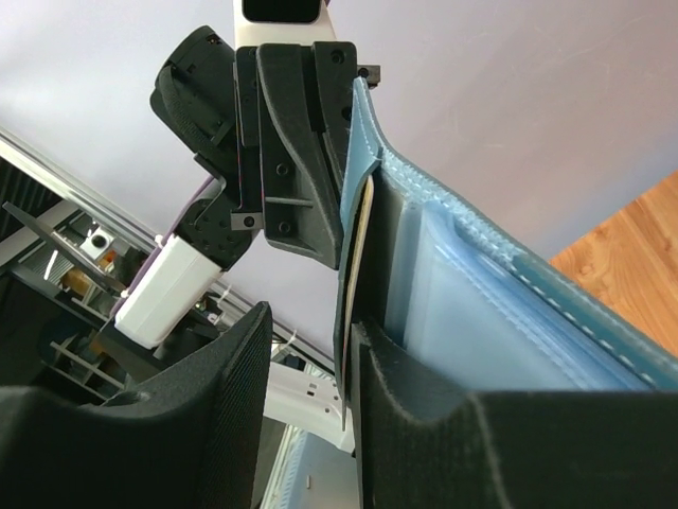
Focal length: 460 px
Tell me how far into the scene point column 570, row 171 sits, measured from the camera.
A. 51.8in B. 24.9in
B.
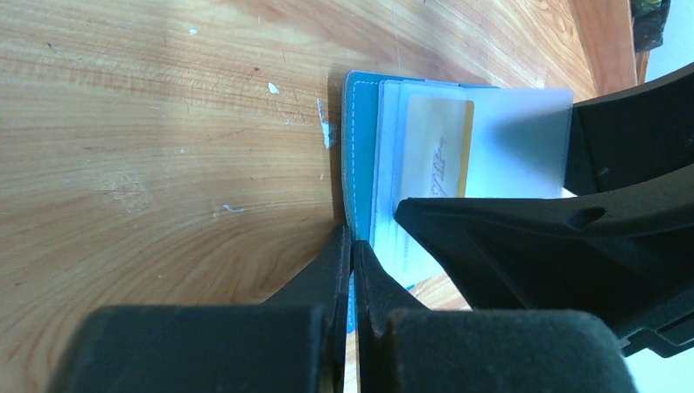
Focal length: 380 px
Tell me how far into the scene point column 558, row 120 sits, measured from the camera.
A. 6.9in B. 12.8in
A.
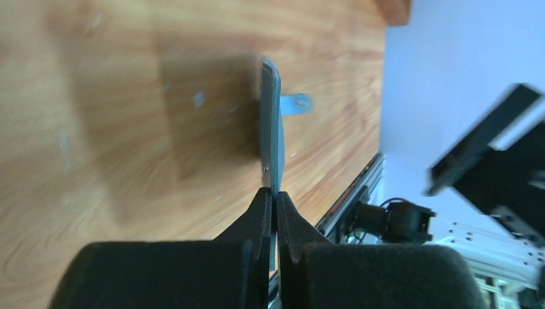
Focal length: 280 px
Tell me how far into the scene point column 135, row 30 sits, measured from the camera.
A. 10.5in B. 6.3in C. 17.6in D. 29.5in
B.
